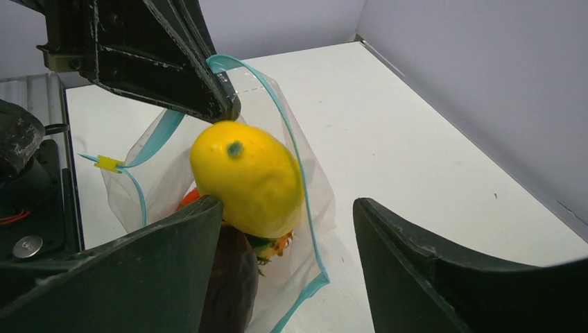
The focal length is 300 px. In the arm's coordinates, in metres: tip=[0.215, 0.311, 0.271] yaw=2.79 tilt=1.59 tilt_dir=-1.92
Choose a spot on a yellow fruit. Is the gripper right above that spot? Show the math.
Yellow fruit: at (246, 177)
Spot straight below the gripper: (283, 218)
Gap right in the picture: about -0.021 m
Gap up in the picture: about 0.008 m
Picture right, in the arm's axes = (cos(yaw), sin(yaw)) = (cos(2.79), sin(2.79)) = (-0.939, 0.344)
Picture up, in the arm's axes = (-sin(yaw), cos(yaw)) = (-0.344, -0.939)
Move = gap right * picture right + gap up * picture up = -0.021 * (-0.939, 0.344) + 0.008 * (-0.344, -0.939) = (0.017, -0.015) m
Goal = tip + move = (0.215, 0.311) + (0.017, -0.015) = (0.232, 0.296) m
Length of the move = sqrt(0.017^2 + (-0.015)^2) = 0.023 m
Lined up (within 0.02 m)? 0.023 >= 0.02, so no
